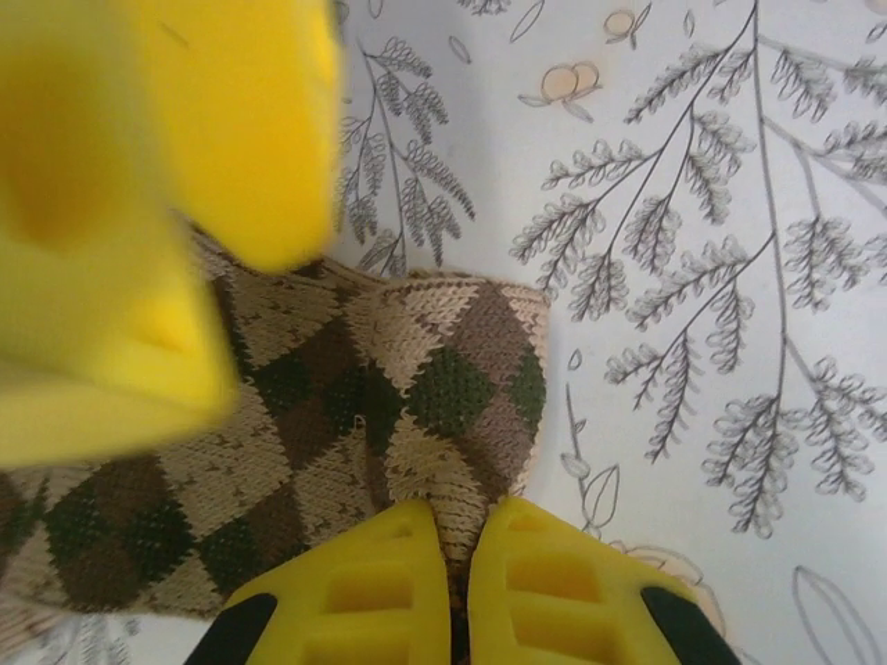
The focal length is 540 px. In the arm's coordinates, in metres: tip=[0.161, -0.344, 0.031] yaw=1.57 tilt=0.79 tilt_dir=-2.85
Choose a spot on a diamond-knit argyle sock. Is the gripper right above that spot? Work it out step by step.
Diamond-knit argyle sock: at (404, 389)
Spot straight below the gripper: (483, 525)
Offset right in the image ≈ -0.005 m
Offset up in the image ≈ 0.023 m
Image right, in the arm's axes = (cos(yaw), sin(yaw)) = (cos(1.57), sin(1.57)) = (0.001, 1.000)
Image up, in the arm's axes = (-sin(yaw), cos(yaw)) = (-1.000, 0.001)
Move = offset right × image right + offset up × image up = -0.005 × (0.001, 1.000) + 0.023 × (-1.000, 0.001) = (-0.023, -0.005) m
New position = tip + move = (0.161, -0.344) + (-0.023, -0.005) = (0.138, -0.349) m
Distance to move = √((-0.023)² + (-0.005)²) = 0.024 m
Lined up (within 0.02 m)? 0.024 ≥ 0.02, so no
